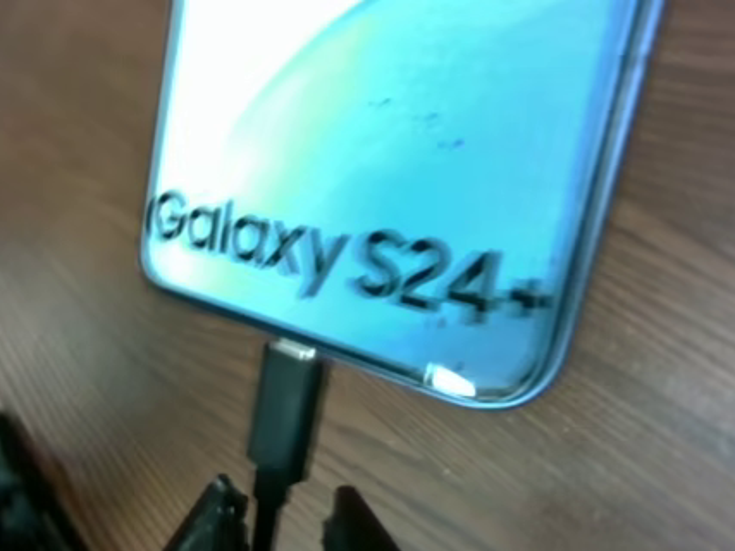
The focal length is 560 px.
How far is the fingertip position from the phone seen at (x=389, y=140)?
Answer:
About 62 millimeters.
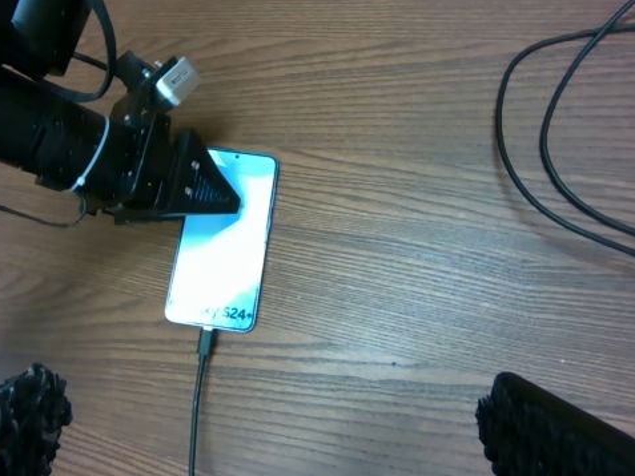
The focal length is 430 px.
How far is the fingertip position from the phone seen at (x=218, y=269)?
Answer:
About 282 millimeters.
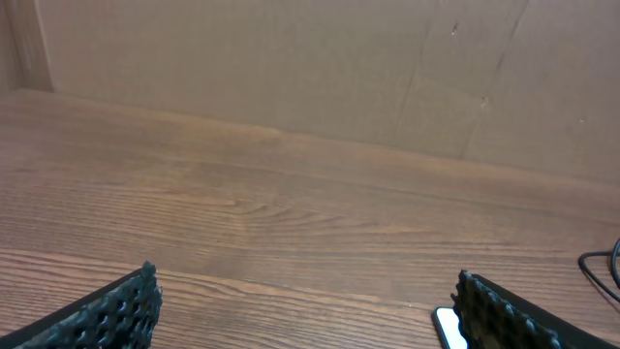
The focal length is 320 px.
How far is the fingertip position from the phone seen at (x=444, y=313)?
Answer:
About 249 millimeters.
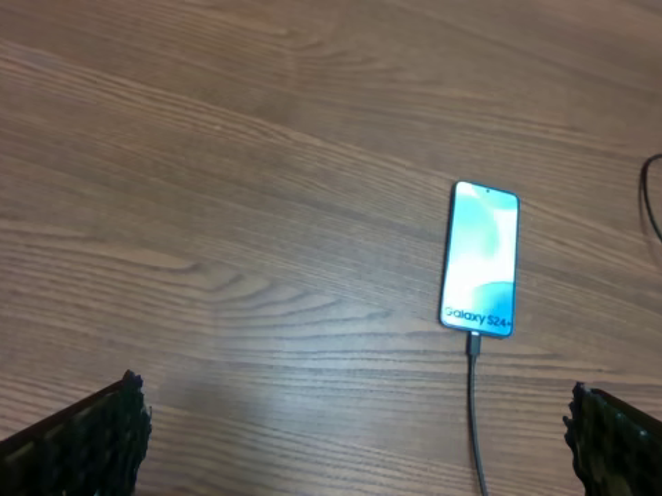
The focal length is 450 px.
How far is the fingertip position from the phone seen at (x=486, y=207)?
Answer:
About 408 millimeters.
